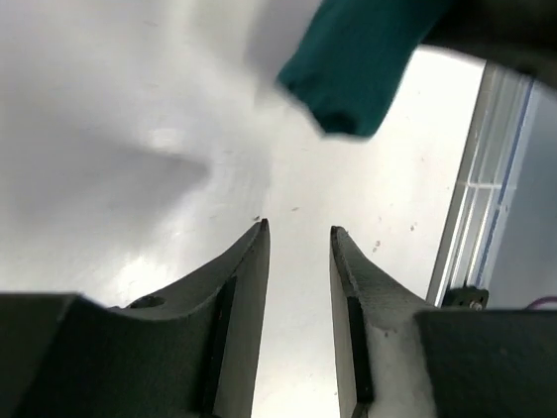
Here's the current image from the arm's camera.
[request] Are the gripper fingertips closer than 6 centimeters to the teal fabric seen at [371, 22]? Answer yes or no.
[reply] No
